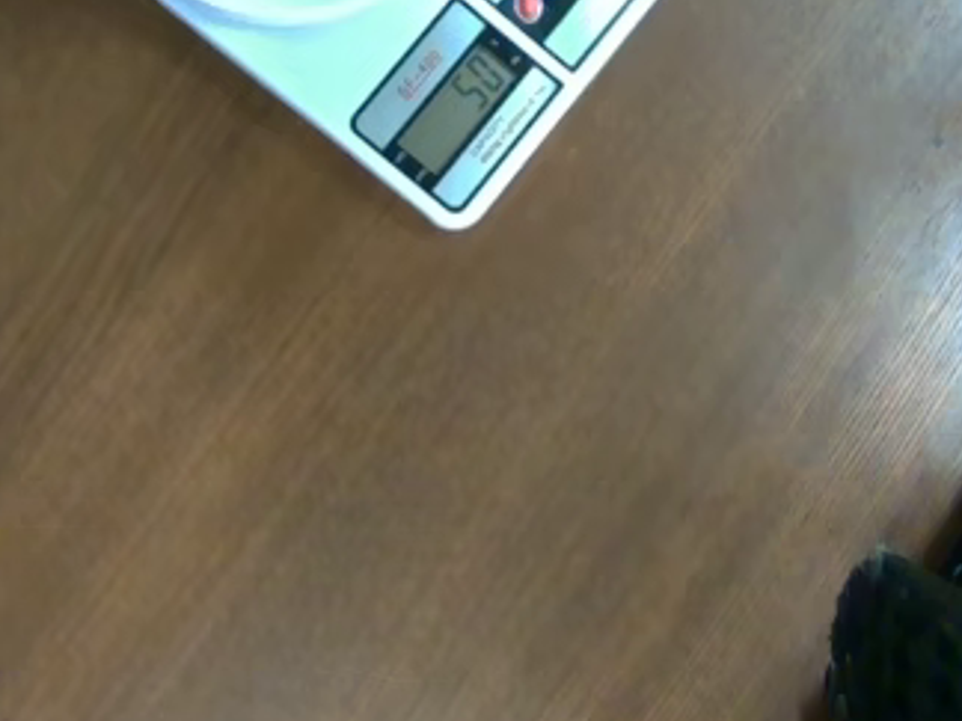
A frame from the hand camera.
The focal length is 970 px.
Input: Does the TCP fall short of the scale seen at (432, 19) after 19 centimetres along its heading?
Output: Yes
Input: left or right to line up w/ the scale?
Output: Right, that's it.
